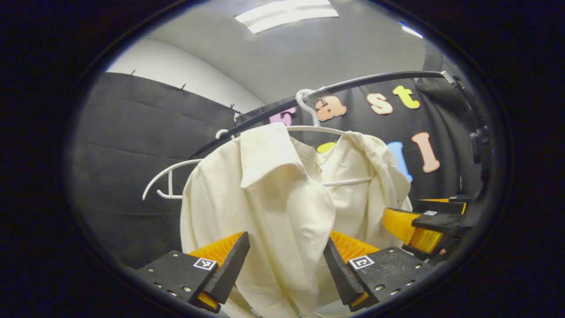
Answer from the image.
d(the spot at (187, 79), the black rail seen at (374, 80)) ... 183.5 cm.
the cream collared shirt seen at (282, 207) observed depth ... 14.6 cm.
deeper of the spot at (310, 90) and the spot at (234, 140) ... The spot at (310, 90).
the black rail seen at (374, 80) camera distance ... 17.4 cm.
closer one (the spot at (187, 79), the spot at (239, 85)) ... The spot at (187, 79).
